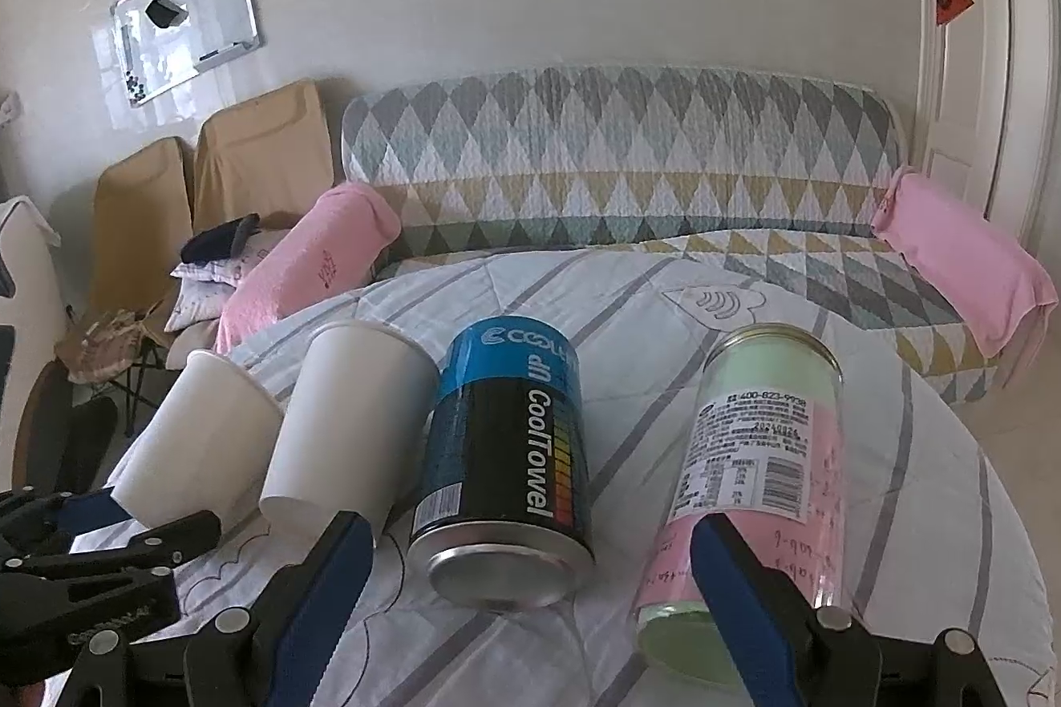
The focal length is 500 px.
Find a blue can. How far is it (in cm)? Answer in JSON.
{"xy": [505, 475], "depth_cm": 15.4}
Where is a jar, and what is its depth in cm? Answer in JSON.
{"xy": [755, 469], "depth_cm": 13.6}
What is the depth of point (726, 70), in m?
1.04
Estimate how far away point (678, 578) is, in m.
0.12
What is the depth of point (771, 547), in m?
0.12
